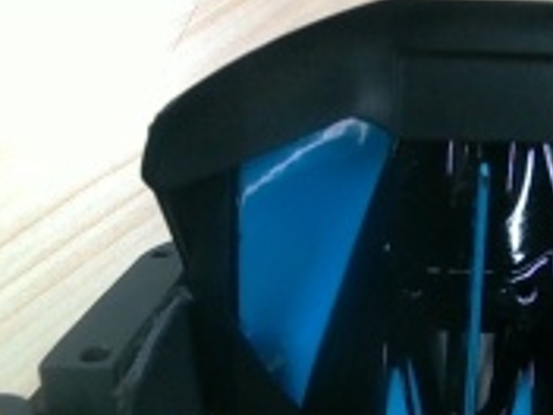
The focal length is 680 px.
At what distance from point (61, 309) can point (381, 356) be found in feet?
0.560

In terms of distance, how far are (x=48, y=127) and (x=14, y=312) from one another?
7.5 cm

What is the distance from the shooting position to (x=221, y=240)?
7.7 centimetres

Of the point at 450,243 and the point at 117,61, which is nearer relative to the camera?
the point at 450,243

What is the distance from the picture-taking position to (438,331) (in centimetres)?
7.2

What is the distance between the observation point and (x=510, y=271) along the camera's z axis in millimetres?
70

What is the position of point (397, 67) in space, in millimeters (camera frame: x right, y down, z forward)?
(12, -14, 67)

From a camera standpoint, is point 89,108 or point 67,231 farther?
point 89,108

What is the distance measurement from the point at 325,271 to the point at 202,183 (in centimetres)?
1.6

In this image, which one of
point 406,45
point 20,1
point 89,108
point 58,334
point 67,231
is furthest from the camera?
point 20,1

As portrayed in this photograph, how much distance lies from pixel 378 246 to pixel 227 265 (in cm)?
1.7

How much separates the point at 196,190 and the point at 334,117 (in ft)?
0.058

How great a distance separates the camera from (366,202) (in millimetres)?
74

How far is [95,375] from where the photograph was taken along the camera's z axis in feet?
0.210

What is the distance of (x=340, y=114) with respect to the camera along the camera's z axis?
7.0 centimetres

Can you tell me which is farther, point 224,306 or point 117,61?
point 117,61

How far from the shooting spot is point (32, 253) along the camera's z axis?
0.237 m

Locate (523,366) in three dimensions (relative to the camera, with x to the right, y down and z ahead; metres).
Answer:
(0.027, 0.017, 0.070)

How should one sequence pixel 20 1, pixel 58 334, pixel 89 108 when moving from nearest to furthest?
pixel 58 334
pixel 89 108
pixel 20 1

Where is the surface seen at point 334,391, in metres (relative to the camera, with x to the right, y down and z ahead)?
(0.007, 0.021, 0.075)

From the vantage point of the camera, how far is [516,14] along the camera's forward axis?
0.211 feet

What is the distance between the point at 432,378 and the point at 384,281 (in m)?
0.012

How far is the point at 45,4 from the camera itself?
0.304 m
